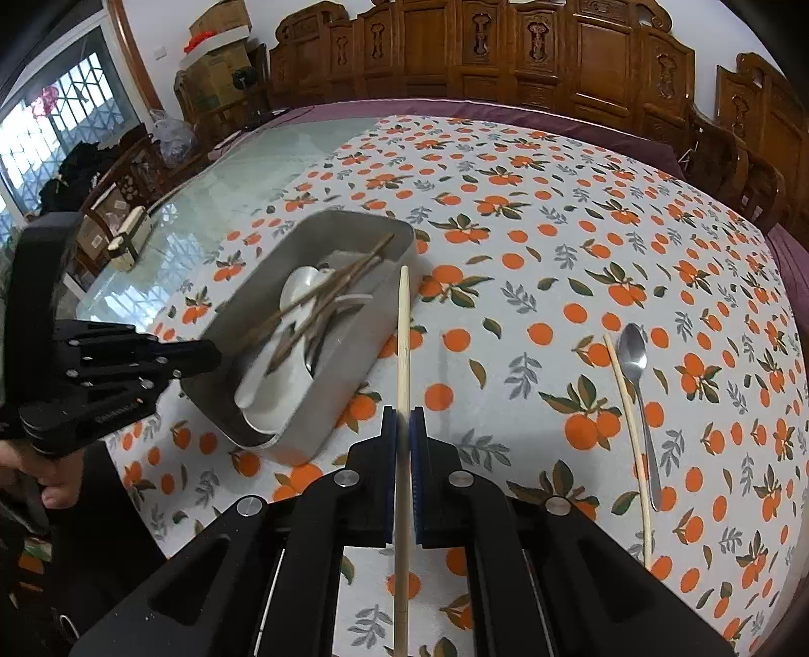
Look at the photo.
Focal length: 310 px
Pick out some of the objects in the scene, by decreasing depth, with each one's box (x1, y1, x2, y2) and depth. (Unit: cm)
1. white spoon: [234, 266, 324, 410], 27.8 cm
2. white spoon: [242, 270, 333, 435], 21.8 cm
3. metal spoon: [617, 323, 662, 511], 19.7 cm

